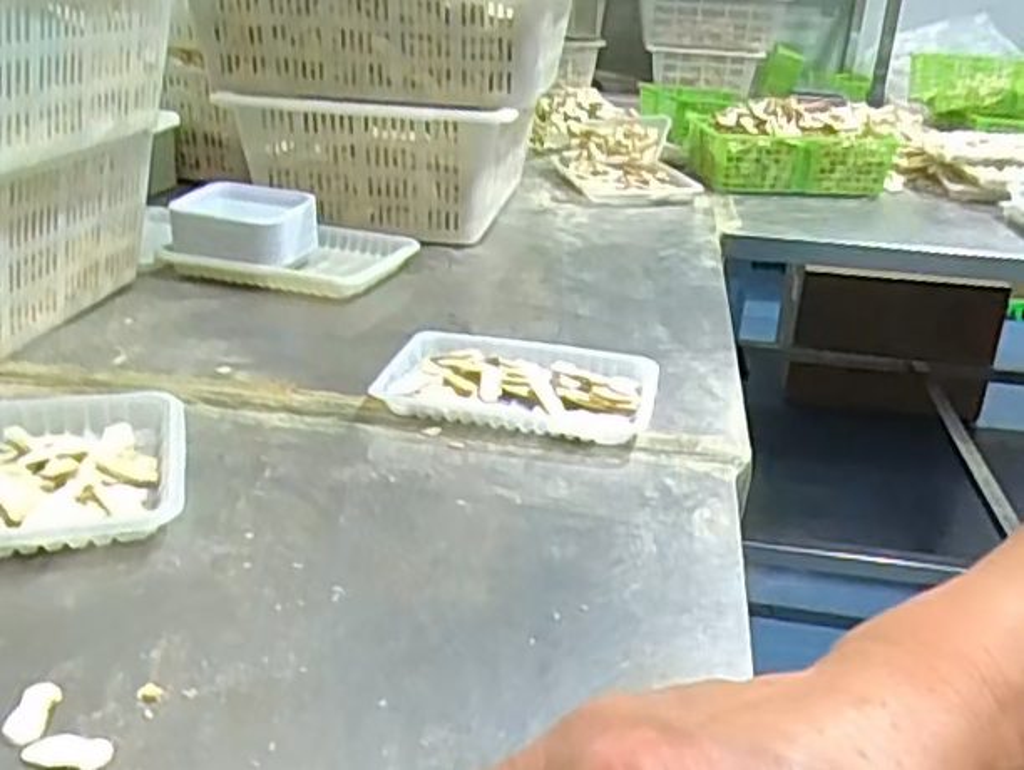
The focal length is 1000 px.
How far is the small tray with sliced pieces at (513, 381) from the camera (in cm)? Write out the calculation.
Endpoints: (384, 368), (654, 407)
Physical span: about 24.5 cm
Apparent span = sqrt((654 - 384)^2 + (407 - 368)^2) = 273 px
Depth = focal length * physical span / apparent span = 1000 * 24.5 / 273 = 89.7 cm
